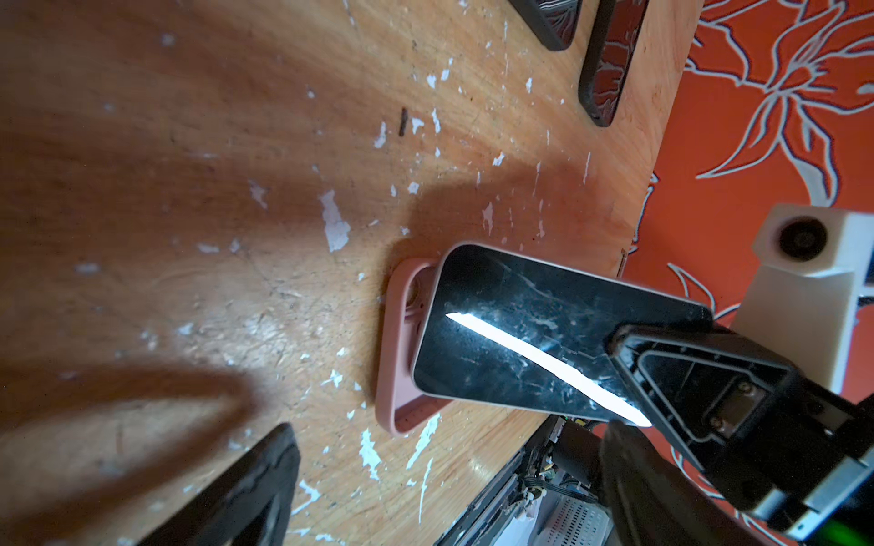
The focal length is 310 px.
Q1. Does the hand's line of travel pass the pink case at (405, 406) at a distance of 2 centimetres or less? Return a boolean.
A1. False

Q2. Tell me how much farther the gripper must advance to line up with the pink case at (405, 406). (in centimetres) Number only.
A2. 4.5

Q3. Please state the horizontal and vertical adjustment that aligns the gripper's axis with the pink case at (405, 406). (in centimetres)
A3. 1.8 left, 4.1 down

